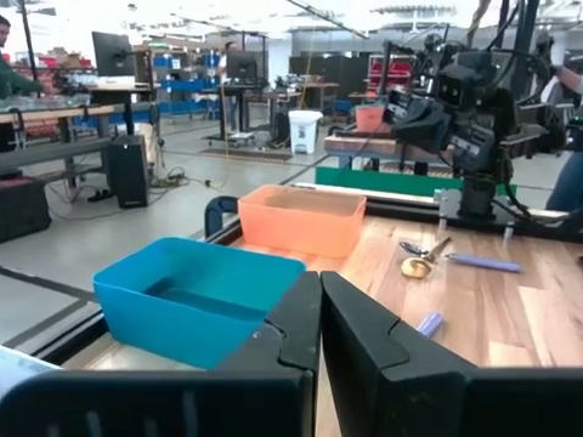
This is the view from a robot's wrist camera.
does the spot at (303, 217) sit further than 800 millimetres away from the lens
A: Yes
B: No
B
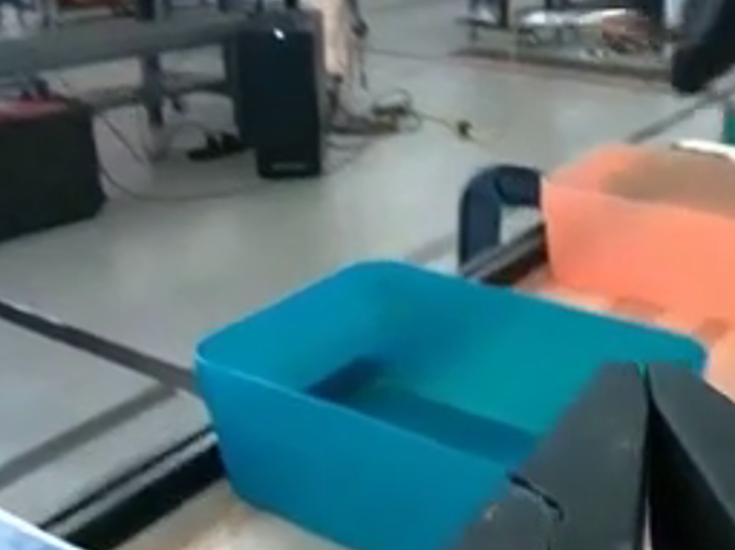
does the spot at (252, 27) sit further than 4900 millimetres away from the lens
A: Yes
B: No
B
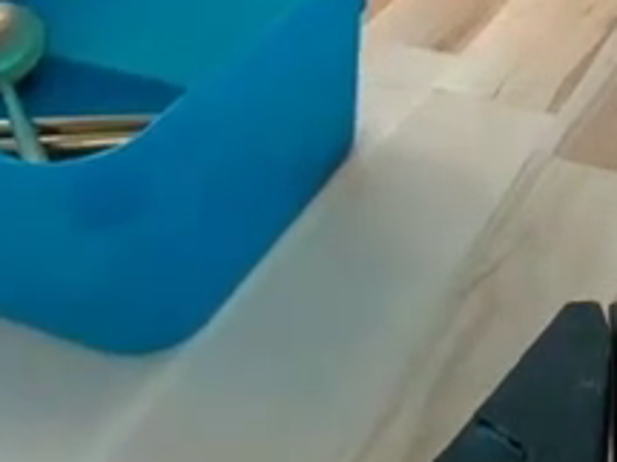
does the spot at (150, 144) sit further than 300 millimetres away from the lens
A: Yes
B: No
B
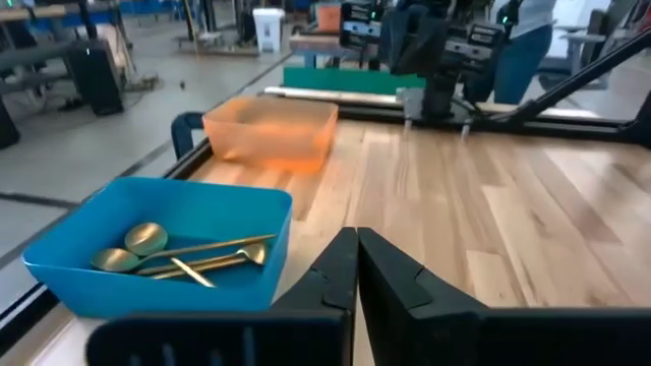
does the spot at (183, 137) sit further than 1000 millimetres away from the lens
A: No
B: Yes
A
